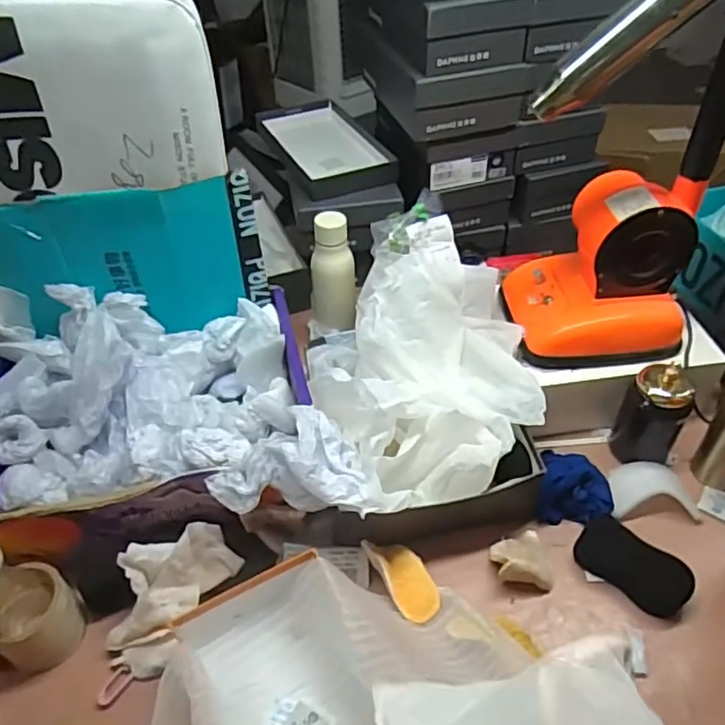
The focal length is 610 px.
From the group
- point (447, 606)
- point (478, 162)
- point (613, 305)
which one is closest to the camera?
point (447, 606)

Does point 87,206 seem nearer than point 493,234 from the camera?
Yes

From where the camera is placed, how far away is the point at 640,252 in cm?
75.3

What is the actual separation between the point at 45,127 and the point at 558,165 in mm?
790

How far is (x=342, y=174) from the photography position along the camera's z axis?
1.03m

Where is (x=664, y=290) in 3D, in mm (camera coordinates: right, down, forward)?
(396, -95, 800)

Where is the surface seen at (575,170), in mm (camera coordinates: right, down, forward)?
(373, -335, 1068)

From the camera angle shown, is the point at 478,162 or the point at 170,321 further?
the point at 478,162

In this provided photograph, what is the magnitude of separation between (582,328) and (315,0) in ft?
5.87

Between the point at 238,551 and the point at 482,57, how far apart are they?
30.22 inches

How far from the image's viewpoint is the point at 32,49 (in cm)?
63.0

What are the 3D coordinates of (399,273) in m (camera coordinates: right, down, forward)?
(0.050, -0.120, 0.826)

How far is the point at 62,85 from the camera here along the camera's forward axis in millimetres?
659

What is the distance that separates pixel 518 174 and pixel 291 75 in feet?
5.05

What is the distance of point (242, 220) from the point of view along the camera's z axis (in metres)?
0.81

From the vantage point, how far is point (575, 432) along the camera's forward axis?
2.935ft

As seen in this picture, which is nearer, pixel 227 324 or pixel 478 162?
pixel 227 324

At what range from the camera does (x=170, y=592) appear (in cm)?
68.7

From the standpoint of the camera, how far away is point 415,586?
0.70m

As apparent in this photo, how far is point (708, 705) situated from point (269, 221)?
100.4cm

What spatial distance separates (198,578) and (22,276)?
0.45m

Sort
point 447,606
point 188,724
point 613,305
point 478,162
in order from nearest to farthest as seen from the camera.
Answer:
point 188,724
point 447,606
point 613,305
point 478,162

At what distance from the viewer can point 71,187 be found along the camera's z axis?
0.74 m
